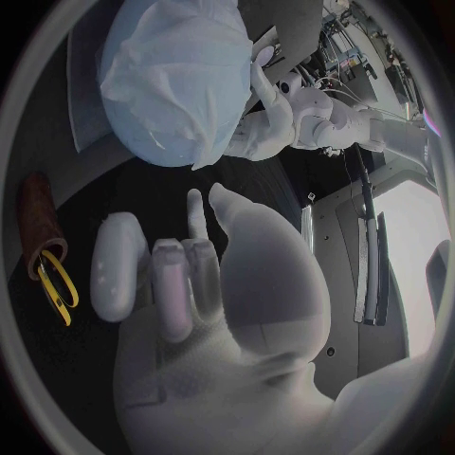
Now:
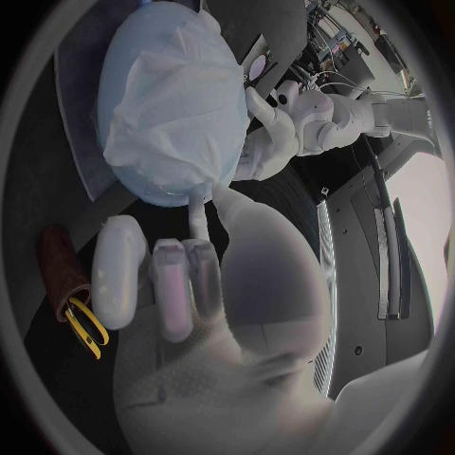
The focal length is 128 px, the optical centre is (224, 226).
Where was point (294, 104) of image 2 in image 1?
[295, 95]
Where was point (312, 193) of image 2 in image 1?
[299, 196]
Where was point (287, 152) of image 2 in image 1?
[283, 138]
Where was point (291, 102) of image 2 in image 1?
[292, 92]
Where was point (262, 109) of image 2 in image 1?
[264, 87]
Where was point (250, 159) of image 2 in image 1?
[245, 138]
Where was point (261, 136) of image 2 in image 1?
[259, 117]
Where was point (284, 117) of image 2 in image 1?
[285, 102]
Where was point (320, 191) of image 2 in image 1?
[307, 195]
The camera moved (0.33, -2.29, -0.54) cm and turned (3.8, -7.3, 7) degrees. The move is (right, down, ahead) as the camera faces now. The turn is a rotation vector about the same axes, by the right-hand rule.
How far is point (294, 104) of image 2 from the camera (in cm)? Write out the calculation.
Match in image 1: (295, 95)
Lens distortion: too large to triangulate
Depth by eye ~ 17.5 cm
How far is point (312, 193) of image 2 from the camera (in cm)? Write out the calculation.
Match in image 1: (299, 196)
Lens distortion: too large to triangulate
Depth by eye ~ 235.9 cm
